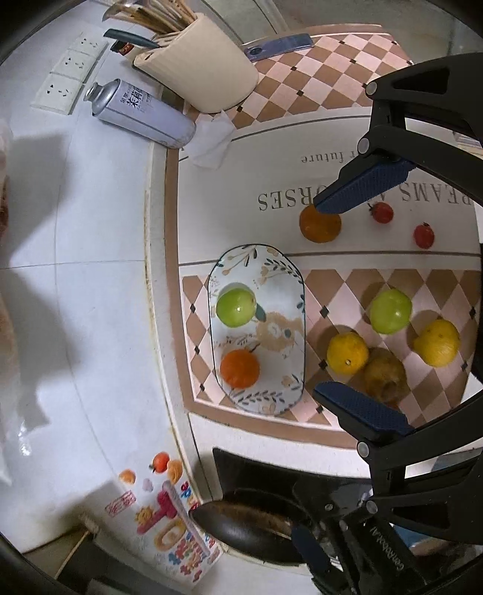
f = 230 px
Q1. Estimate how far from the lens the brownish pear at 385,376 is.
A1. 241 mm.

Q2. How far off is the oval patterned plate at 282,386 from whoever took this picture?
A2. 352 mm.

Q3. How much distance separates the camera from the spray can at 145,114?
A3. 266 mm.

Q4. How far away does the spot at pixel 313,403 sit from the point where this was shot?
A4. 342 mm.

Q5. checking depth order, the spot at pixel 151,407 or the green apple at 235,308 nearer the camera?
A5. The green apple at 235,308.

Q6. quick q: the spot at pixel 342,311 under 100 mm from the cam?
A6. No.

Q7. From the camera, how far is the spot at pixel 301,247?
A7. 321 mm.

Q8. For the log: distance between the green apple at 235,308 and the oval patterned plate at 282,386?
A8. 152 mm.

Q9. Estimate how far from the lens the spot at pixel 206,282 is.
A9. 401 mm.

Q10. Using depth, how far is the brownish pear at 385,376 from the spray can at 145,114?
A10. 541 mm.

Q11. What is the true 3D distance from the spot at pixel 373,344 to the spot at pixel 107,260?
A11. 439 mm.

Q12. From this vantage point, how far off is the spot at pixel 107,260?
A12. 326 mm.

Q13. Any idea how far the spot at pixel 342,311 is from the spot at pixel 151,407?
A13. 403 mm.

